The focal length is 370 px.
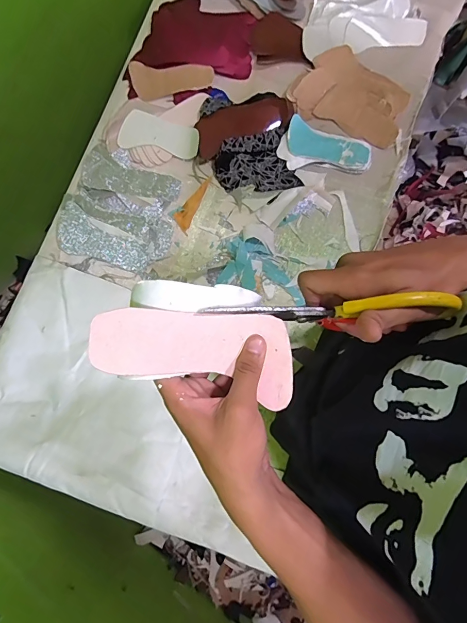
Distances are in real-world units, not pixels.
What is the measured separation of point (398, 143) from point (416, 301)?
606 millimetres

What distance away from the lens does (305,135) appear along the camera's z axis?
720mm

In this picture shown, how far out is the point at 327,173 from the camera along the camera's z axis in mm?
737

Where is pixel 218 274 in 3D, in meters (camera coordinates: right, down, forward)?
(-0.028, -0.070, 0.698)

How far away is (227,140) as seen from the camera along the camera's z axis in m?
0.710

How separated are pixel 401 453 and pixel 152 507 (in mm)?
480

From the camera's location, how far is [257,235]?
696 mm

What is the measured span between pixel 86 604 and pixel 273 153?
1.022 m

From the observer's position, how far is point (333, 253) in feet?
2.330

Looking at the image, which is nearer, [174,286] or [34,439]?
[174,286]

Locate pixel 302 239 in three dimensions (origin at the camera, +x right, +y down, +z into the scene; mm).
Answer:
(134, -140, 717)

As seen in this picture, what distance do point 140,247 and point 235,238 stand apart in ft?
0.583

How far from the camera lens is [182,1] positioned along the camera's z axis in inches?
30.83

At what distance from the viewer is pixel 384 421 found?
30.2cm

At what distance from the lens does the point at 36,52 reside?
0.945m

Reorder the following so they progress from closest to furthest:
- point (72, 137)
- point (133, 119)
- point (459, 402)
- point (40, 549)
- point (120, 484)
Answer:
point (459, 402) < point (120, 484) < point (133, 119) < point (40, 549) < point (72, 137)

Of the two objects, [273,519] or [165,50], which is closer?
[273,519]

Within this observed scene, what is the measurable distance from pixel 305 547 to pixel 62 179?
4.485ft

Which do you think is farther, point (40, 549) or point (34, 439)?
point (40, 549)

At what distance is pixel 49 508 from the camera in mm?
933

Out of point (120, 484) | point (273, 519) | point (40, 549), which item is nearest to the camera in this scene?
point (273, 519)

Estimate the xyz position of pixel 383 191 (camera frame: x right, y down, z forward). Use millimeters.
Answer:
(297, -238, 736)

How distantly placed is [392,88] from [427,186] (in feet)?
3.169
